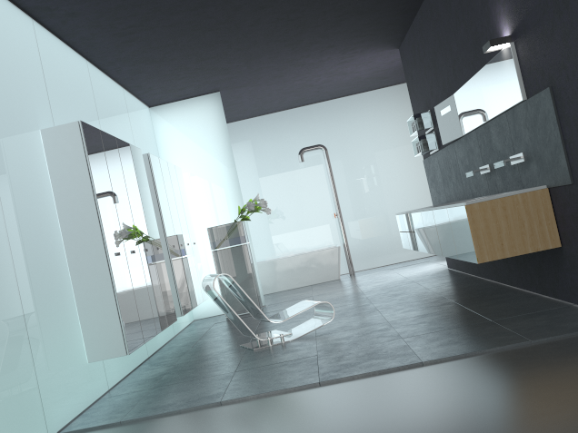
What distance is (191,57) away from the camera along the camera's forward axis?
1103cm

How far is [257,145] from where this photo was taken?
695 inches

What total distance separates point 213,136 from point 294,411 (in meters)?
8.97

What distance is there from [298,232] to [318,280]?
5.17 ft

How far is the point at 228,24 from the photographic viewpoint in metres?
9.82

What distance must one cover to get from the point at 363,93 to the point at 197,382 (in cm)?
1147

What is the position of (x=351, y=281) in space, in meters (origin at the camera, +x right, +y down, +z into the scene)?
(1.15, 1.22, 15.15)

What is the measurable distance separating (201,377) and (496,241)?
9.68ft

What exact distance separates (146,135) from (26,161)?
629 centimetres

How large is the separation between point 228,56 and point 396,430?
799 cm

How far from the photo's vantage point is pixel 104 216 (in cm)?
745

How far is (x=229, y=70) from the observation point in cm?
1240

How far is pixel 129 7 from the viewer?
326 inches

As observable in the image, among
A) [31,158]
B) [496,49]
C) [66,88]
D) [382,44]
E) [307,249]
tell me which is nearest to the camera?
[31,158]

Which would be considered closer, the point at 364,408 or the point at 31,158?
the point at 364,408

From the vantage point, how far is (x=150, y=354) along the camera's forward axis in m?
9.93

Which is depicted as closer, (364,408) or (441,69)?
(364,408)

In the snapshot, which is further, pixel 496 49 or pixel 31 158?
pixel 496 49

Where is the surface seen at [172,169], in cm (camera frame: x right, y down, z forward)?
(-180, -73, 1232)

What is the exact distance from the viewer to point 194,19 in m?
9.26

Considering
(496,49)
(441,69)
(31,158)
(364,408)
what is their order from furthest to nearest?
(441,69) → (496,49) → (31,158) → (364,408)

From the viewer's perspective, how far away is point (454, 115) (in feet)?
33.7

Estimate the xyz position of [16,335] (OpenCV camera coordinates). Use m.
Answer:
(-1.98, 0.87, 5.75)
